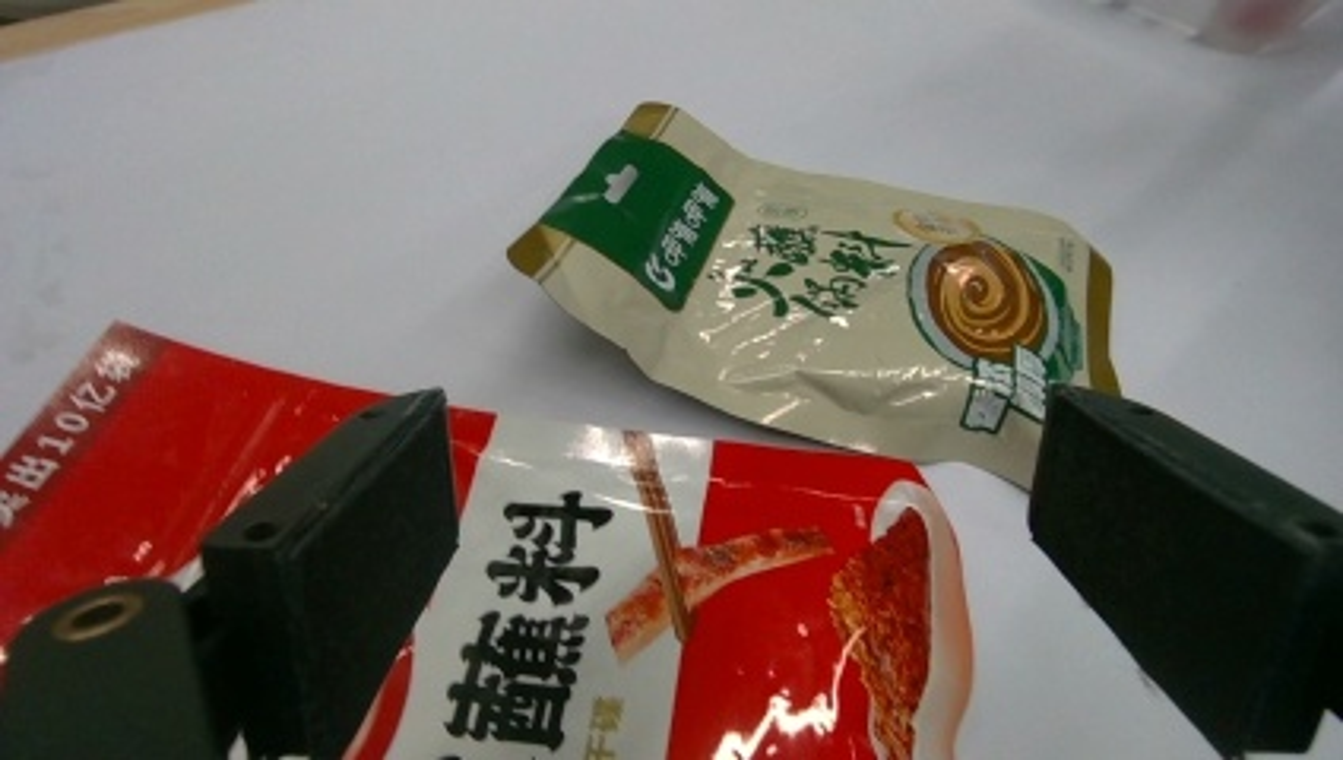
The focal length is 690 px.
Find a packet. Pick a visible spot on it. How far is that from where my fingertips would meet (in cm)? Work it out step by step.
Where the fingertips would meet: at (730, 425), depth ≈ 11.4 cm
Packet: at (866, 311), depth ≈ 20.4 cm
Ahead = object depth − fingertip depth = 20.4 − 11.4 = 9.0 cm
Right of the fingertips ≈ 4.8 cm
Down from the fingertips ≈ -2.8 cm
Straight-line distance = √(ahead² + right² + down²) = √(9.0² + 4.8² + (-2.8)²) = 10.6 cm
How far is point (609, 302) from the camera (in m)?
0.188
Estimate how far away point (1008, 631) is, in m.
0.161
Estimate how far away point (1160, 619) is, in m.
0.075
